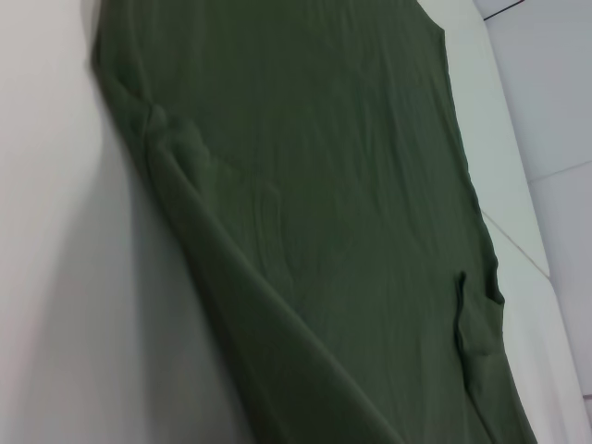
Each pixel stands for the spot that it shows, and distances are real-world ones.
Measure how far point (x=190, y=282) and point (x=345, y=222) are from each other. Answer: roughly 16.0 cm
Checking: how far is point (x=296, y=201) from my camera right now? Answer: roughly 34.0 cm
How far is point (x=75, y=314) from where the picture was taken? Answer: roughly 19.9 cm
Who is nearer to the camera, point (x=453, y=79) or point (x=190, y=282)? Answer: point (x=190, y=282)
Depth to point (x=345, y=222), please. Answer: roughly 38.3 cm
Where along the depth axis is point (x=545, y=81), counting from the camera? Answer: roughly 104.5 cm
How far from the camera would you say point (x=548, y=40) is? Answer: roughly 106.3 cm
